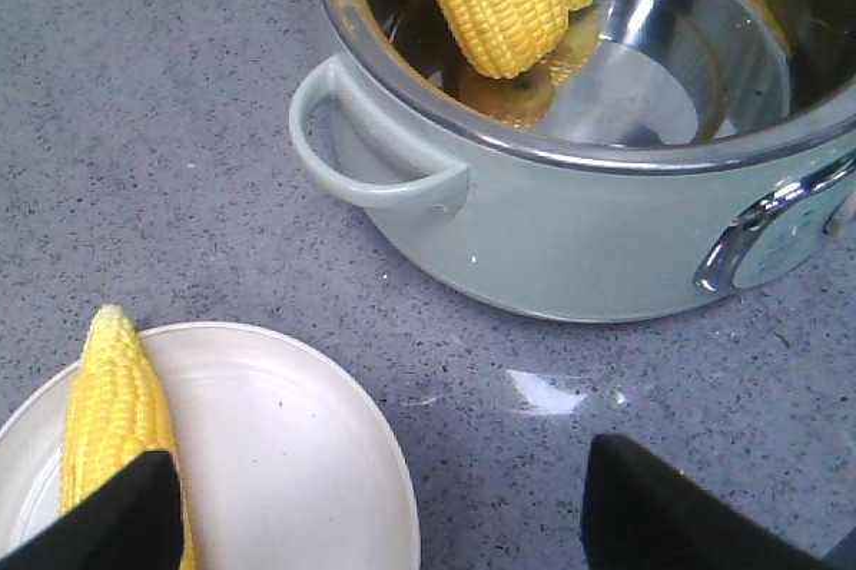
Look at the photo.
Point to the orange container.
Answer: Not visible
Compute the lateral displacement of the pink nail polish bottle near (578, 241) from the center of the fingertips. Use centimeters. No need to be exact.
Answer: No pink nail polish bottle in view
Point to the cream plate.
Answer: (312, 484)
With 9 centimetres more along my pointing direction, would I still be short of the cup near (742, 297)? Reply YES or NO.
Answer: No cup visible
